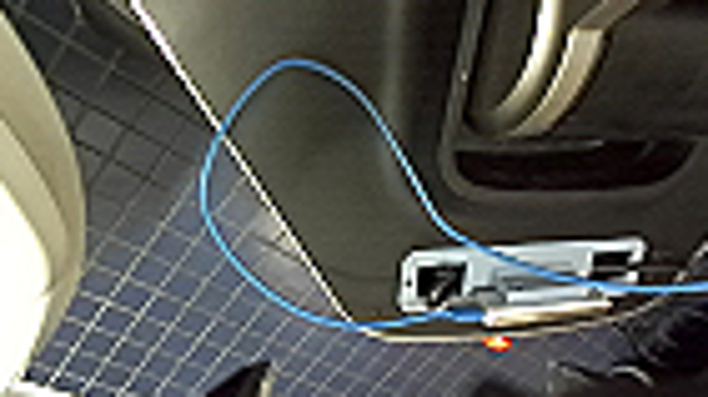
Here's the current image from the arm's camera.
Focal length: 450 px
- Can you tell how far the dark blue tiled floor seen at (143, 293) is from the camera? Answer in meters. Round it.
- 0.67 m from the camera.
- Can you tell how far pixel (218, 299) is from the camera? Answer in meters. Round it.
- 0.71 m from the camera.
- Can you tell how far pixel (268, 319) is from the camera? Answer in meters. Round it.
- 0.75 m from the camera.
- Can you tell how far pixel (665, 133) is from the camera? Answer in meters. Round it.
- 0.28 m from the camera.
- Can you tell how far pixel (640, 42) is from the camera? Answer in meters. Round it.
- 0.23 m from the camera.
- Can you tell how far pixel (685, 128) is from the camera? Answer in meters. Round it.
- 0.28 m from the camera.
